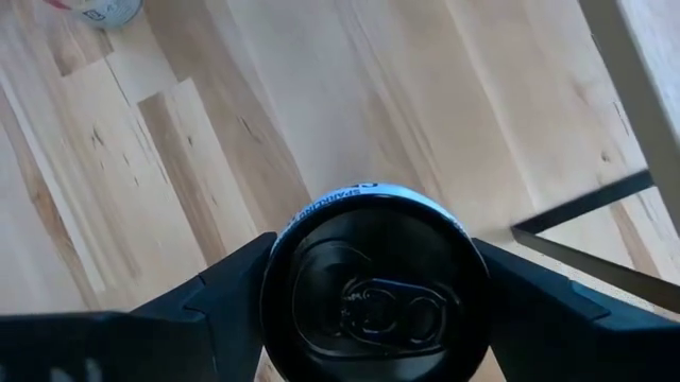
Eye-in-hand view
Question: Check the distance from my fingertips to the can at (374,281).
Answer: ~3.0 centimeters

